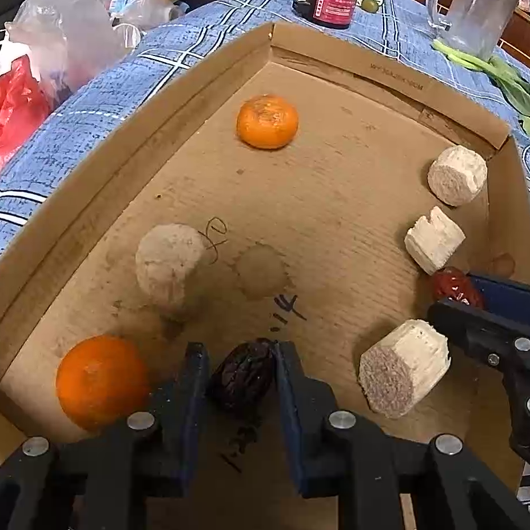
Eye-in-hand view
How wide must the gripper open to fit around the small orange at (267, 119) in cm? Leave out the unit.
3.2
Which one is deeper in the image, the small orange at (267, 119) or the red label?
red label
